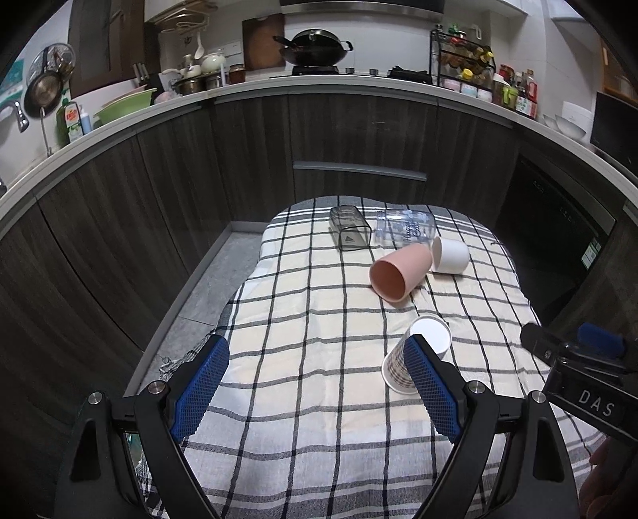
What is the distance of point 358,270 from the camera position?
17.23 inches

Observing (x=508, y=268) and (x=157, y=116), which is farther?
(x=157, y=116)

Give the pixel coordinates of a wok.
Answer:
[315,48]

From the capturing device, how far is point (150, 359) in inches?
28.75

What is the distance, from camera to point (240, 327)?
352mm

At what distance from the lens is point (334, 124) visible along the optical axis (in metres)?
0.841

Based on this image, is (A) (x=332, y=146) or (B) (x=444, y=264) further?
(A) (x=332, y=146)

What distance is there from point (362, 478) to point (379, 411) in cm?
8.7

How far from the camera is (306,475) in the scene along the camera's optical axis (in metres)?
0.190

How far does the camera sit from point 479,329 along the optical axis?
1.083ft

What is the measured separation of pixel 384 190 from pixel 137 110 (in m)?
1.192

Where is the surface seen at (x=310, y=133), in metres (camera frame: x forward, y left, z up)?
(0.883, 0.026, 0.554)

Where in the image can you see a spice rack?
(462, 68)

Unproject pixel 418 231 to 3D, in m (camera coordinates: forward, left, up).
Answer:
(0.444, -0.198, 0.075)

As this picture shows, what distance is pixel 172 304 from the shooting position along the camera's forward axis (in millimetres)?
866

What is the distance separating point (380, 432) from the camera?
23.5 cm

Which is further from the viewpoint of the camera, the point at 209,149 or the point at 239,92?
the point at 209,149

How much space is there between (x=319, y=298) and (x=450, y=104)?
87.9 cm

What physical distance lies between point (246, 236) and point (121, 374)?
0.950 metres

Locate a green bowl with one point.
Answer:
(123,107)
